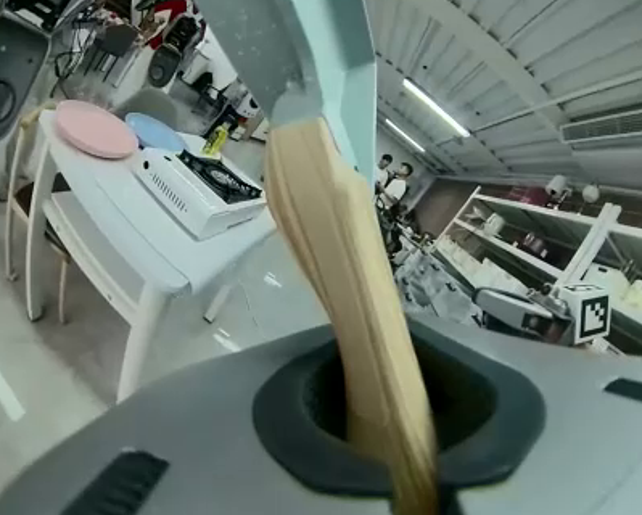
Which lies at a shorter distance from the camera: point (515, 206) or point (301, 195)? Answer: Point (301, 195).
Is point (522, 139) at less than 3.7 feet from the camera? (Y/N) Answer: N.
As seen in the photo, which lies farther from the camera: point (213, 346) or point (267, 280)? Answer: Point (267, 280).
